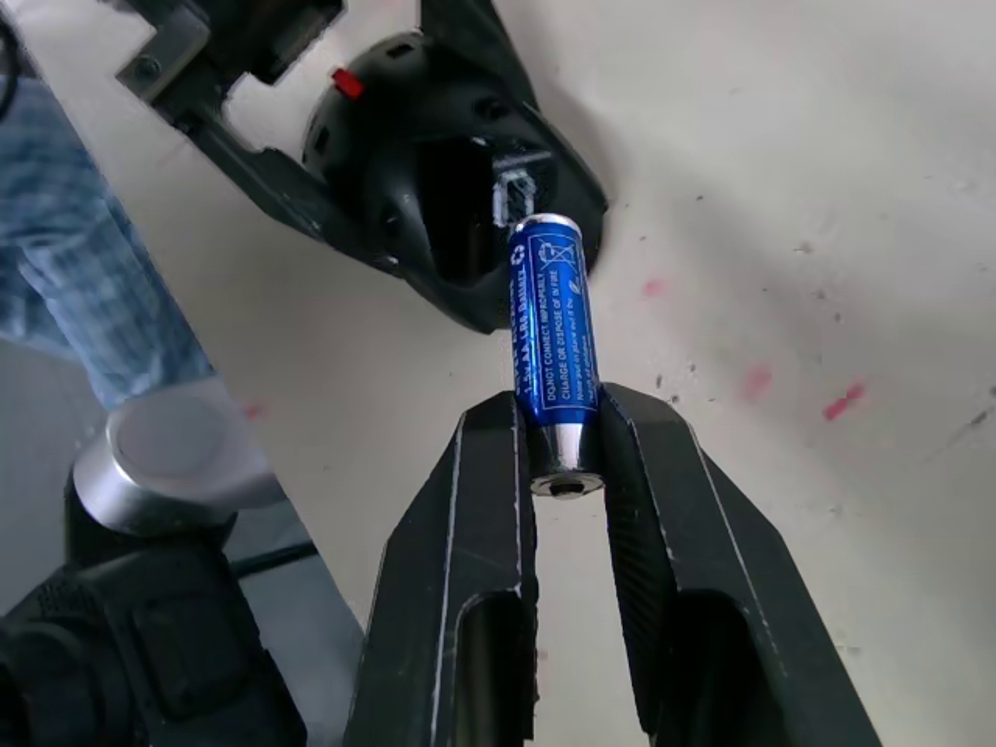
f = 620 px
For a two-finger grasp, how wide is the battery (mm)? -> 13
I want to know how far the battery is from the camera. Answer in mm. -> 101
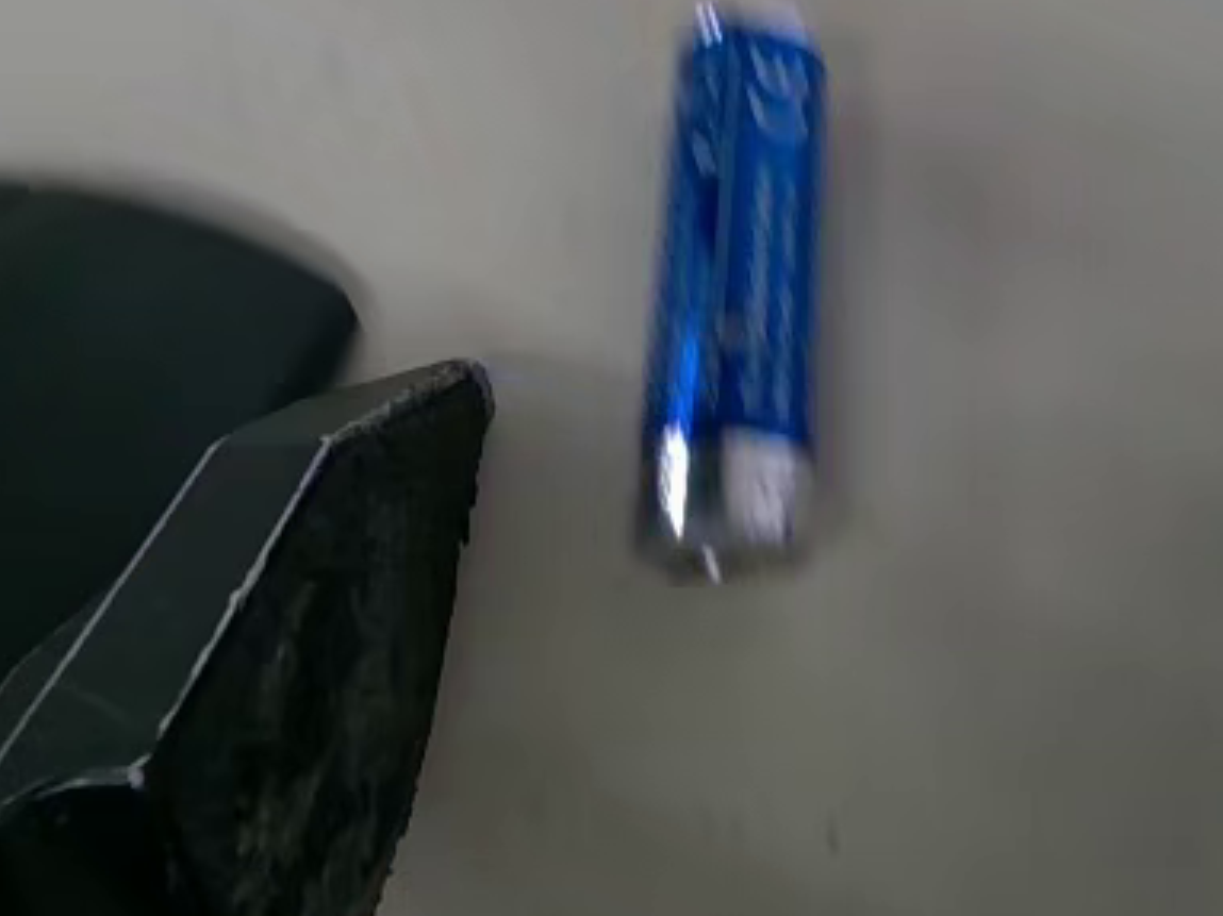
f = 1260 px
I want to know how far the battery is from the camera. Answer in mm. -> 98
